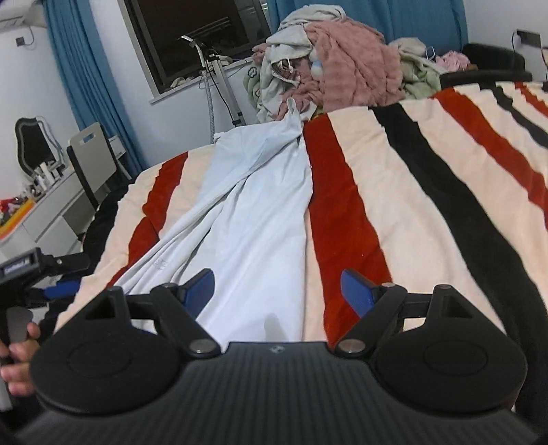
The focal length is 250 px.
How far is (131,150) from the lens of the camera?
67.04 inches

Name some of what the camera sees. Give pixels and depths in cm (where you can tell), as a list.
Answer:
- pale blue-white garment (253, 218): 39.1 cm
- steamer stand (219, 79): 126.3 cm
- striped bed (427, 178): 38.4 cm
- chair (92, 161): 115.0 cm
- white dresser (44, 216)

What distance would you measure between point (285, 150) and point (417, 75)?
1.012 m

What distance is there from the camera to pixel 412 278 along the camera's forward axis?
0.810 feet

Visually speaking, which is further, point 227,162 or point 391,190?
point 227,162

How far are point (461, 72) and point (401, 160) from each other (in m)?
0.885

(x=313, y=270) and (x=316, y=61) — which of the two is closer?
(x=313, y=270)

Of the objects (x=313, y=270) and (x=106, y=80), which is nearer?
(x=313, y=270)

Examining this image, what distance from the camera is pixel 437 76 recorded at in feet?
3.039

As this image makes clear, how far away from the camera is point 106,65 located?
1362mm

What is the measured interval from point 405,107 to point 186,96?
1533 mm

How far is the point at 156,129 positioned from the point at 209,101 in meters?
0.642

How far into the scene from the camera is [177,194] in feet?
1.822

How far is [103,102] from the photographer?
146.6 cm

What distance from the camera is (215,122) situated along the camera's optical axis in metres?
1.561

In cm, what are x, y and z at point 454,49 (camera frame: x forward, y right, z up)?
(124.8, 130.2, 118.0)

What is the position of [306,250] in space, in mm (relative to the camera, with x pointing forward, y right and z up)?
(327, 37, -52)

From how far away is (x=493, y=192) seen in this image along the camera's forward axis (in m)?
0.298
